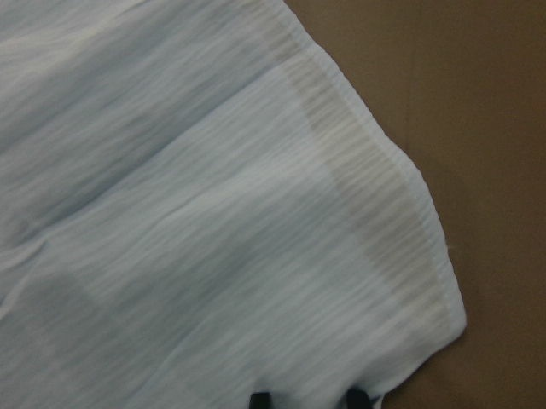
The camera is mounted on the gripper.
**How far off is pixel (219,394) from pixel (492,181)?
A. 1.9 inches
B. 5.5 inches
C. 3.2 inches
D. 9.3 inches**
B

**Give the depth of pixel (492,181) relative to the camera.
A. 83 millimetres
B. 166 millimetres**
B

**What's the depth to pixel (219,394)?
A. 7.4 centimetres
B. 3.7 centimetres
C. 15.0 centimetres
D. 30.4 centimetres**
C

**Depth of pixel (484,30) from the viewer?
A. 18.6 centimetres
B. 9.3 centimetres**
A

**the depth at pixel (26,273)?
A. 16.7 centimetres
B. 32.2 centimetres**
A

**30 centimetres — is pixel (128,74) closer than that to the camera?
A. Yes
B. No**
A

